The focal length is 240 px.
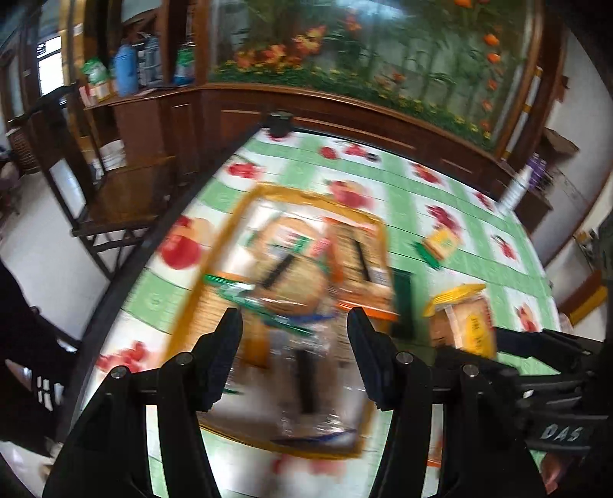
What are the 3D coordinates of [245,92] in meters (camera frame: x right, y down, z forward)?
(-0.253, -0.809, 0.994)

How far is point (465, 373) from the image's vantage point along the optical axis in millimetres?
61

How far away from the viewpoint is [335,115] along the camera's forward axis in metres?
1.03

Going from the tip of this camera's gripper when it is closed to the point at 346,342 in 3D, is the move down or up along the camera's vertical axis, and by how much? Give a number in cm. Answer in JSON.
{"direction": "down", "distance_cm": 4.7}

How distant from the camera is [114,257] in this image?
34.16 inches

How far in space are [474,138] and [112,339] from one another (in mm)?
1601

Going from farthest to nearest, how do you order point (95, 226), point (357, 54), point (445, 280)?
point (357, 54)
point (95, 226)
point (445, 280)

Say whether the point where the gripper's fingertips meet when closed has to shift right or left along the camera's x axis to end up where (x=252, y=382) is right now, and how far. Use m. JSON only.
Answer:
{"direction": "left", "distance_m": 0.035}

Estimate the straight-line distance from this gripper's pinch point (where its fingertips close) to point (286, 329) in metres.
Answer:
0.07

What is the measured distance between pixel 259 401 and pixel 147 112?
142.0 cm

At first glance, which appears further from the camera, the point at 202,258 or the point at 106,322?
the point at 202,258

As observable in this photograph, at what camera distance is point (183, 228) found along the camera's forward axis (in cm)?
28.6

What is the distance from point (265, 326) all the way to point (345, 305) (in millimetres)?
72

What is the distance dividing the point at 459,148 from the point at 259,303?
1359 millimetres

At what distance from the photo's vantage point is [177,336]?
0.569 ft

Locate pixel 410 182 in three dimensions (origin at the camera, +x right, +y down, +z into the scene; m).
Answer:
(0.253, -0.151, 0.459)

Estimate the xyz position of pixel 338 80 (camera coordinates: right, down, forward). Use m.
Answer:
(0.214, -0.852, 0.942)

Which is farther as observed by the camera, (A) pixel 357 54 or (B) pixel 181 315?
(A) pixel 357 54

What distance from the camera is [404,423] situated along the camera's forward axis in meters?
0.05

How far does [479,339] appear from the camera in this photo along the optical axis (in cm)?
12.2

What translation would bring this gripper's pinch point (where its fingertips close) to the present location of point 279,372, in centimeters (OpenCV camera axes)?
(-1.3, 6.5, 4.7)

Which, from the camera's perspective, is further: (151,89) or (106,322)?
(151,89)

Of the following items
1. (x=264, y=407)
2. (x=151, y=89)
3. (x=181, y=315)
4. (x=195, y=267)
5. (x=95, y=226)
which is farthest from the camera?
(x=151, y=89)

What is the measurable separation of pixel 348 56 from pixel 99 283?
67.90 inches

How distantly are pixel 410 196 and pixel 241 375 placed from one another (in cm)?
42.6

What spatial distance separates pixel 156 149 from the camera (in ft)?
3.73

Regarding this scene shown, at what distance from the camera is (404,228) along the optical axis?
14.00 inches
